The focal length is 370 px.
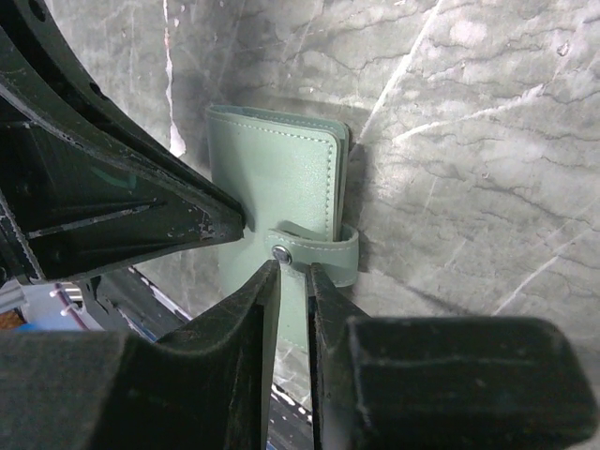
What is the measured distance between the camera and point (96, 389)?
0.03 metres

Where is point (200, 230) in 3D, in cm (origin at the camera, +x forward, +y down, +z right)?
(15.9, 0.3, -4.6)

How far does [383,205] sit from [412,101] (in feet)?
0.13

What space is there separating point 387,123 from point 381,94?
10 mm

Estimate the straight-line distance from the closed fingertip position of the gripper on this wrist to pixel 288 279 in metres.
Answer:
0.01

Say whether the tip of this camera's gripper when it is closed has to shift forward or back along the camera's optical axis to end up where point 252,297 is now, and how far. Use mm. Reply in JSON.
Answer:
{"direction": "back", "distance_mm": 48}

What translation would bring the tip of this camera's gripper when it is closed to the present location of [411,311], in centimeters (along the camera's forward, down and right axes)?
(0.4, 2.0, 4.6)

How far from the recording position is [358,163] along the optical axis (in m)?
0.14

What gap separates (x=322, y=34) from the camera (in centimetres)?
13.6

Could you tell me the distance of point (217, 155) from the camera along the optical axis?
17.2cm

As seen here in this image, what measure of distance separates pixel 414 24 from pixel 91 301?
0.42 m

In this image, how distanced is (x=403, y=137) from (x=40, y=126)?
12.3cm

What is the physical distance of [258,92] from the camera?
165mm

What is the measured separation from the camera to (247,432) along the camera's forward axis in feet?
0.25

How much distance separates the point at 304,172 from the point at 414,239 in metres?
0.05

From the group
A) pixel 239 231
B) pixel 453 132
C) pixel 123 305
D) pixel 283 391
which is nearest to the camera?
pixel 453 132

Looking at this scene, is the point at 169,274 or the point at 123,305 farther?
the point at 123,305

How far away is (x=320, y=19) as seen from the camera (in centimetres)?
13.5

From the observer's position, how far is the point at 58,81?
0.14 meters

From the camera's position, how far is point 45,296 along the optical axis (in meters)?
0.56

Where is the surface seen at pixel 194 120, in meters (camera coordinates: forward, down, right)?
(0.200, -0.055, -0.061)

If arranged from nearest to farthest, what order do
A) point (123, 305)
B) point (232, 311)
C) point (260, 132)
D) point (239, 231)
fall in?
point (232, 311)
point (260, 132)
point (239, 231)
point (123, 305)

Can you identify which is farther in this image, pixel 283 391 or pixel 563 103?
pixel 283 391

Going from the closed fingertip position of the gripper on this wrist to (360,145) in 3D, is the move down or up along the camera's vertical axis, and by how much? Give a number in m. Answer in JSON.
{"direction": "up", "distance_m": 0.046}

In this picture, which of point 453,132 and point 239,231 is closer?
point 453,132

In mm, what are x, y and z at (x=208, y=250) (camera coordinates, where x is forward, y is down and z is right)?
(233, 18, -62)
